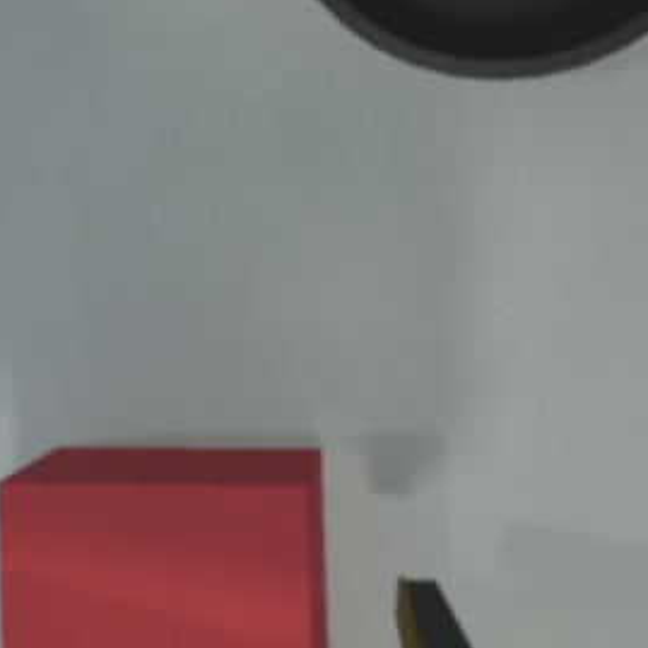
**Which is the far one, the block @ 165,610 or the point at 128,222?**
The point at 128,222

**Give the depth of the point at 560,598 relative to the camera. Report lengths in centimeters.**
16.6 cm

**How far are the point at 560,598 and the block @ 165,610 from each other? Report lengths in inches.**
2.7 in

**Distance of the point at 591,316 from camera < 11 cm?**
No

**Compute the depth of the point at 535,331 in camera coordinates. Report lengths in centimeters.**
16.3 cm

